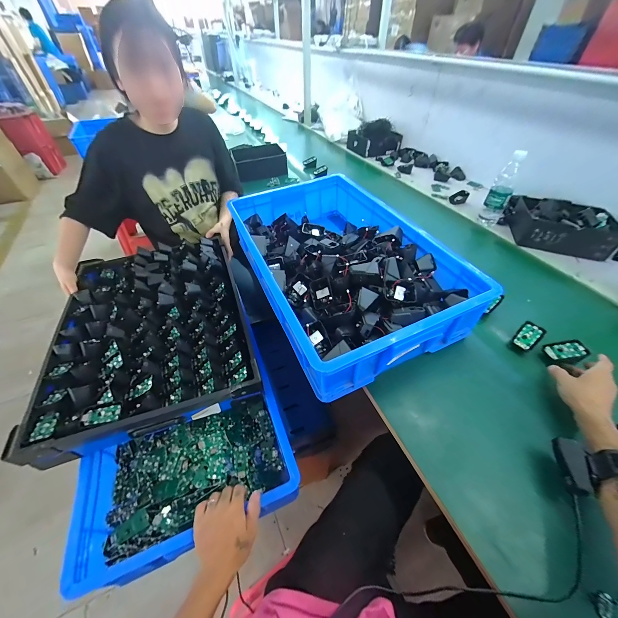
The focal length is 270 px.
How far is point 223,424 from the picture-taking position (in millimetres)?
657

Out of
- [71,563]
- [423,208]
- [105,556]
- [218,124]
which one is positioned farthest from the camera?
[218,124]

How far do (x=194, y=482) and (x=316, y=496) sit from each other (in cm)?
64.8

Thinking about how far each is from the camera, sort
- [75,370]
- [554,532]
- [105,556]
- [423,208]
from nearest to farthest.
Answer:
[554,532], [105,556], [75,370], [423,208]

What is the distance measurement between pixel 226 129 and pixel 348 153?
2.926ft

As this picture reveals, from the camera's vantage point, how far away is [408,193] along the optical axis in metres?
1.260

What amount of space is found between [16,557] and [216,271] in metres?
1.181

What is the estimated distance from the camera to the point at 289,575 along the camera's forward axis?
0.461 metres

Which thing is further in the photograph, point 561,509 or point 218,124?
point 218,124

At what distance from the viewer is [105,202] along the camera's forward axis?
2.916 feet

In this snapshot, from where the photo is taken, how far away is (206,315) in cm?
76.3

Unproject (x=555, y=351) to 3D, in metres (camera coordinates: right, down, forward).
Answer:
(0.530, 0.092, 0.577)

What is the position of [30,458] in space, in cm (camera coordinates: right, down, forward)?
(-49.2, 26.4, 47.2)

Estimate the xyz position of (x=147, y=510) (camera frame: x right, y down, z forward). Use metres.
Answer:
(-0.324, 0.403, 0.535)

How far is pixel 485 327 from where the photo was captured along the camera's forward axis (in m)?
0.643

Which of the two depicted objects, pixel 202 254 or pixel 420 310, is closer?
pixel 420 310

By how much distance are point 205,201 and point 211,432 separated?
2.636 ft

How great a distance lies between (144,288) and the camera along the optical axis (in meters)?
0.751

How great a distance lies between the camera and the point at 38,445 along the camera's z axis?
0.480 m

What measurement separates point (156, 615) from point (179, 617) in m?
0.704

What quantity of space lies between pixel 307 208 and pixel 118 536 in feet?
3.108

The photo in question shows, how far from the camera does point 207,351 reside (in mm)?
622
